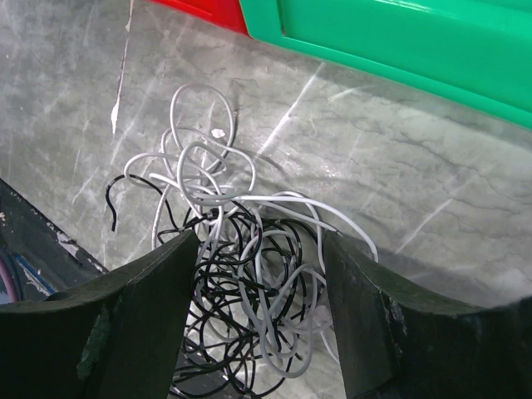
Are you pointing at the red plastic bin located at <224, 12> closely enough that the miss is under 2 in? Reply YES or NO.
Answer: NO.
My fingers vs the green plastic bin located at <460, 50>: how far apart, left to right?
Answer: For the green plastic bin located at <460, 50>: 53 mm right.
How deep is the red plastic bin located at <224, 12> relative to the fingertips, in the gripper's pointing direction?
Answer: 49 mm.
